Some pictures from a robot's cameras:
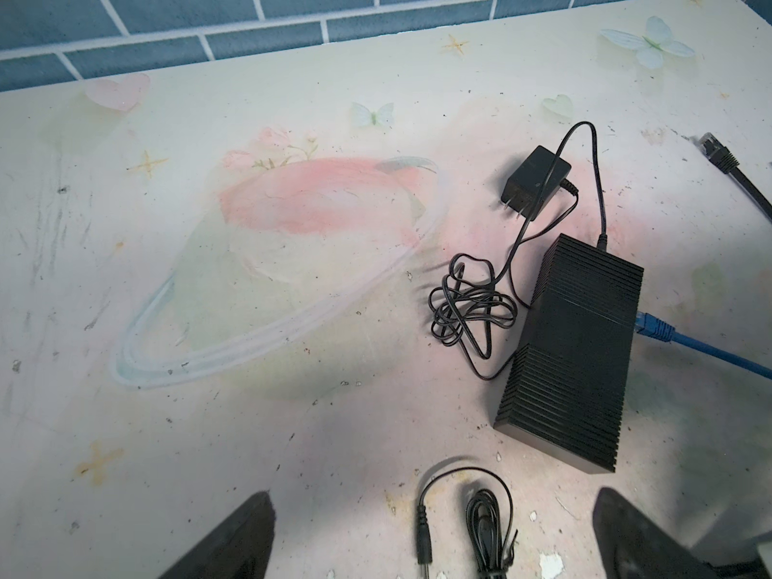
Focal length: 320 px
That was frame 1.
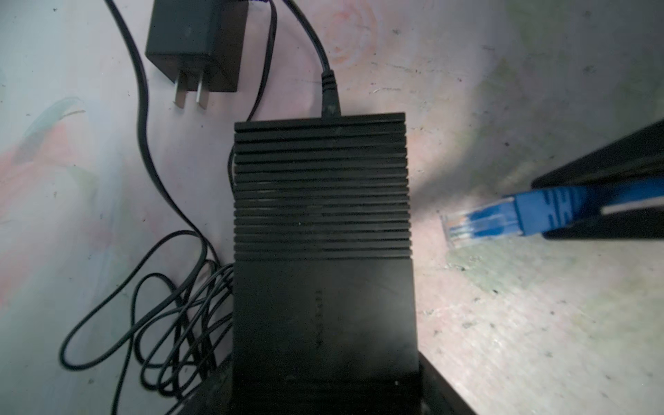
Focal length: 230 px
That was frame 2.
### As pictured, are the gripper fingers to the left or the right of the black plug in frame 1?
left

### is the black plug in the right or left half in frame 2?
left

